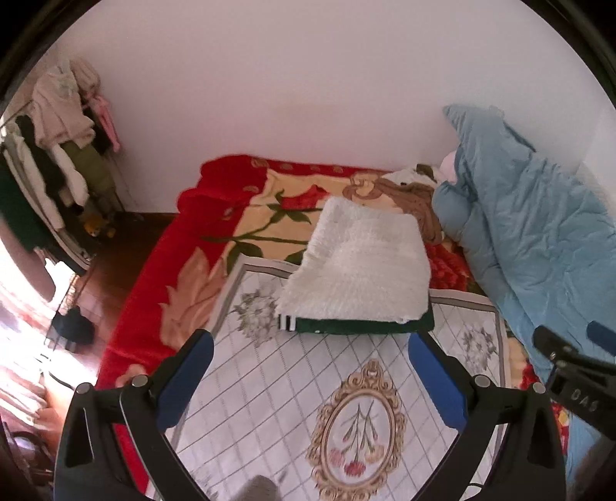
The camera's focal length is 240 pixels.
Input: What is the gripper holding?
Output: Nothing
Input: does the white wall at (289, 77) sit closer to the lens than the red rose blanket at (162, 293) does
(yes/no)
Output: No.
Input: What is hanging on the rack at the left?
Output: Clothes
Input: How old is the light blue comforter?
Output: The photo can't show how old it is.
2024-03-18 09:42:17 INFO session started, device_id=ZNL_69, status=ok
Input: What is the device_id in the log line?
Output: ZNL_69
